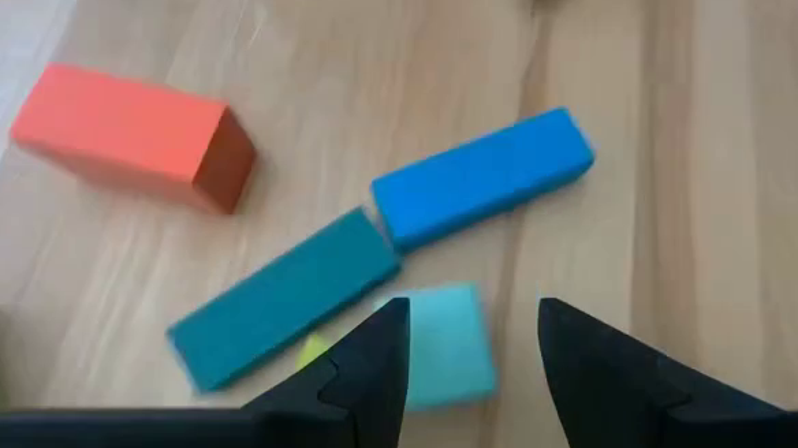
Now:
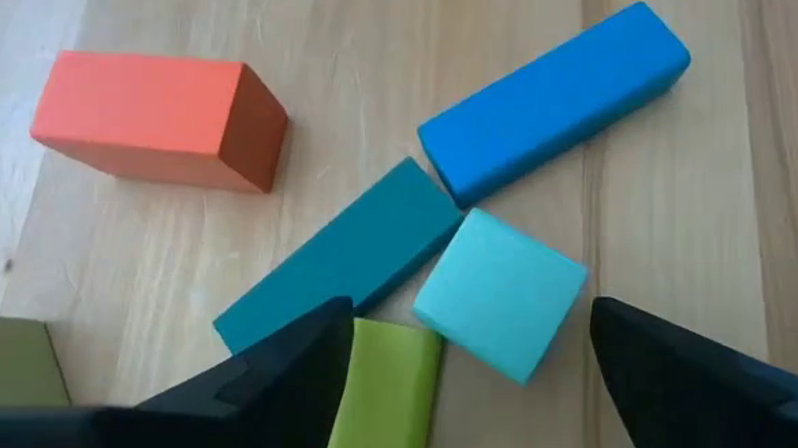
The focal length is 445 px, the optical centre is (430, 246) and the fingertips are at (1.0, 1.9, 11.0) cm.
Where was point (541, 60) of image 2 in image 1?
[481, 142]
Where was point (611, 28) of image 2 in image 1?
[537, 125]
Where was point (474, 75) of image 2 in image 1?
[427, 141]
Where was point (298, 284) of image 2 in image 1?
[249, 304]
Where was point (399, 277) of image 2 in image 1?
[341, 307]
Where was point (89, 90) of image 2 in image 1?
[76, 104]
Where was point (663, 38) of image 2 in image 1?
[574, 141]
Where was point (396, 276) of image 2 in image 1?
[339, 305]
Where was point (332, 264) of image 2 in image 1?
[282, 290]
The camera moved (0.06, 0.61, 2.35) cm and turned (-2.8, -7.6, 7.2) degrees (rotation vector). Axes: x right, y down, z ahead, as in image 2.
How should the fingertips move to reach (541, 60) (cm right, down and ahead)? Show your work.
Same point in image 1: (481, 142)
Lens distortion: small
Without the rotation = (481, 142) rotated by (2.8, 7.6, -7.2) degrees = (528, 107)
Parallax in y = 107 − 60 = 47 px
Pixels from centre = 107 − 246 = -139 px
Depth = (focal length × move down − pixels from centre × move ahead) / parallax = (445 × 0.61 − (-139) × 2.35) / 47 = (271.45 − (-326.65)) / 47 = 598.1 / 47 = 12.7 cm
Right of the camera = (x − centre x) × depth / focal length = (541 − 430) × 12.7 / 445 = 3.2 cm
Down from the camera = (y − centre y) × depth / focal length = (60 − 246) × 12.7 / 445 = -5.3 cm
From the fingertips = (right, down, depth) − fingertips = (3.2, -5.3, 12.7) − (1.0, 1.9, 11.0) = (2.2, -7.2, 1.7) cm
Between the fingers? no
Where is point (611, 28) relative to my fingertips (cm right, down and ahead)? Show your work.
Same point in image 1: (537, 125)
Lens distortion: small
Without the rotation = (537, 125) rotated by (2.8, 7.6, -7.2) degrees = (585, 79)
Parallax in y = 79 − 28 = 51 px
Pixels from centre = 79 − 246 = -167 px
Depth = (focal length × move down − pixels from centre × move ahead) / parallax = (445 × 0.61 − (-167) × 2.35) / 51 = (271.45 − (-392.45)) / 51 = 663.9 / 51 = 13.0 cm
Right of the camera ≈ 5.4 cm
Down from the camera ≈ -6.5 cm
From the fingertips = (right, down, depth) − fingertips = (5.4, -6.5, 13.0) − (1.0, 1.9, 11.0) = (4.4, -8.4, 2.0) cm
Between the fingers? no
